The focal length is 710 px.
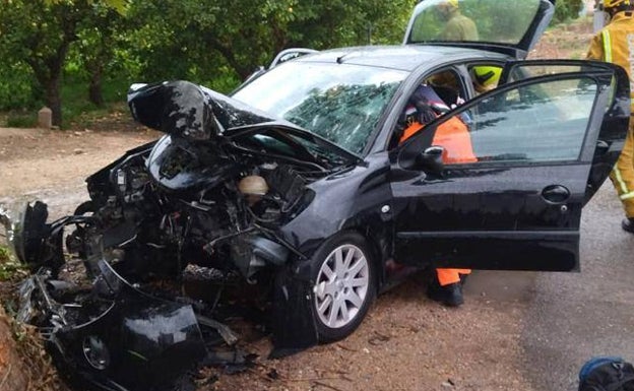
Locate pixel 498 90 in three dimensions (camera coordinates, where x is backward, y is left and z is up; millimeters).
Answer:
(-4488, -1142, 659)

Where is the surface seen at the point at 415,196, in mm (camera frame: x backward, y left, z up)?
(-4312, -593, -6)

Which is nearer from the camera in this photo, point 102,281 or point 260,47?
point 102,281

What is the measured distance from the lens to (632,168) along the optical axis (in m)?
5.93

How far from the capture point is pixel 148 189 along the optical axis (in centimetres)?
418

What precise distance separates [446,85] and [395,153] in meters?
1.13

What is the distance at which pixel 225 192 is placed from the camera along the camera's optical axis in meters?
4.00

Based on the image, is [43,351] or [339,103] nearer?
[43,351]

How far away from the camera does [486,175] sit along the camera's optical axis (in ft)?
14.4

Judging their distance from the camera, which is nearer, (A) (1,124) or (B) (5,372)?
(B) (5,372)

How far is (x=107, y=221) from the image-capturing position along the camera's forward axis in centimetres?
421

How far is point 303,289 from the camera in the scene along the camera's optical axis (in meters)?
3.85

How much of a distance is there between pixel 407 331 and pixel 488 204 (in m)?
0.92

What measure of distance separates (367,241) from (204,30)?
26.1ft

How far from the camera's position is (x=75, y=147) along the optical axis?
990 centimetres

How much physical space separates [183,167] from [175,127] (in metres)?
0.34

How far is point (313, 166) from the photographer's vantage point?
4.15m

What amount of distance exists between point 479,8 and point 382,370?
11.8ft

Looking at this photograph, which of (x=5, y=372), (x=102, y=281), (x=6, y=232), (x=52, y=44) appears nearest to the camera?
(x=5, y=372)

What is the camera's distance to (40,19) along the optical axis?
10.7 meters

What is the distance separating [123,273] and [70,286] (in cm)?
33

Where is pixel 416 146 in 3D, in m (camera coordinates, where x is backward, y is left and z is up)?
(-4.34, -0.60, 0.30)

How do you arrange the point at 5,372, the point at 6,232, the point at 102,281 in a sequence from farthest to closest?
the point at 6,232, the point at 102,281, the point at 5,372
